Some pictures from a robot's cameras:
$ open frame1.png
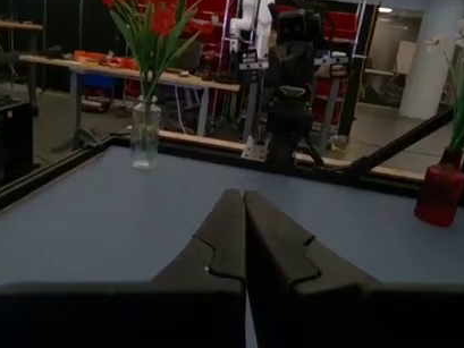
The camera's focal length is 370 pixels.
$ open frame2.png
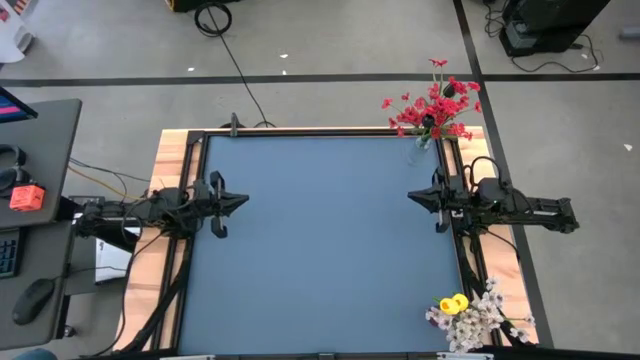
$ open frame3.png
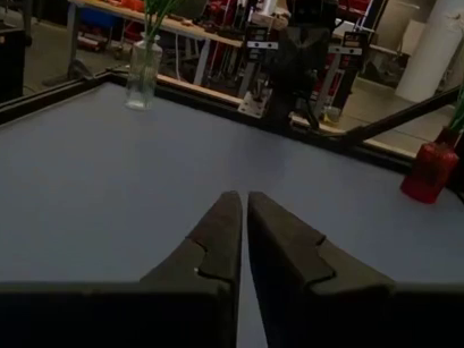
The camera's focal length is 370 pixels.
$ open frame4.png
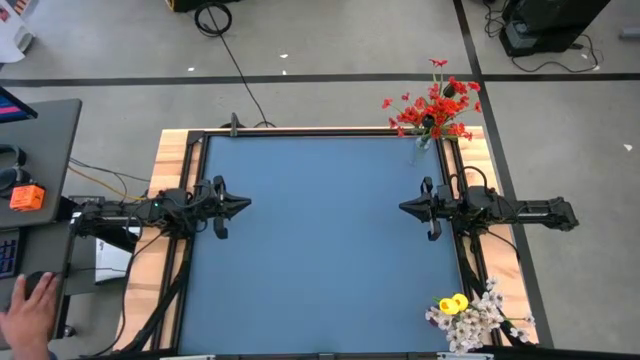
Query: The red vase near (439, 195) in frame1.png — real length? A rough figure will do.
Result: 127 millimeters, roughly.
